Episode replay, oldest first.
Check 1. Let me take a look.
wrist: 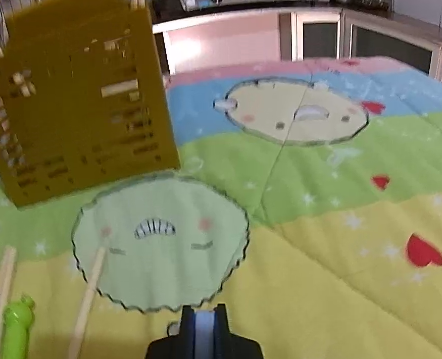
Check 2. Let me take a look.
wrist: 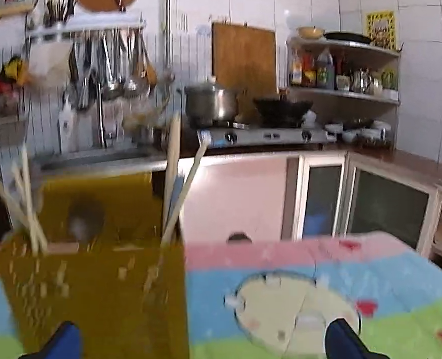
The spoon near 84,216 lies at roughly 26 cm from the camera.
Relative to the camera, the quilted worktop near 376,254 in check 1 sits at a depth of 16 cm.
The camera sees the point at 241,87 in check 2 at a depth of 180 cm.
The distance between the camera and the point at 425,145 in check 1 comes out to 23 cm.
